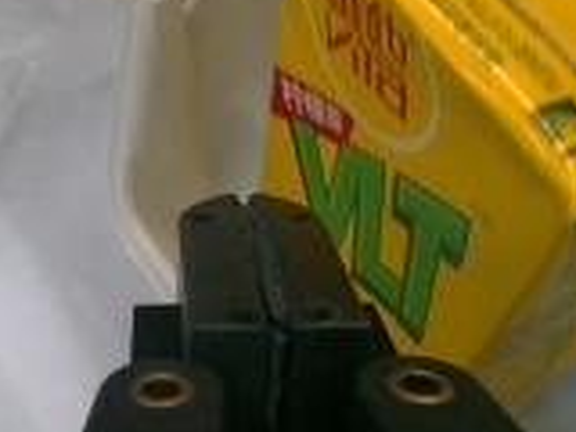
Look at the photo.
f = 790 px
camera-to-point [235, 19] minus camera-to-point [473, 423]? 12.9 cm
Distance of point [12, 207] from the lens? 20.4 cm
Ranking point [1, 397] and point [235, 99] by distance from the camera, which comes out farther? Point [235, 99]
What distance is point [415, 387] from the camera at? 7.5 cm
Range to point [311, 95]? 13.0 cm
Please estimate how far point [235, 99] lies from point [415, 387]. 15.3 cm
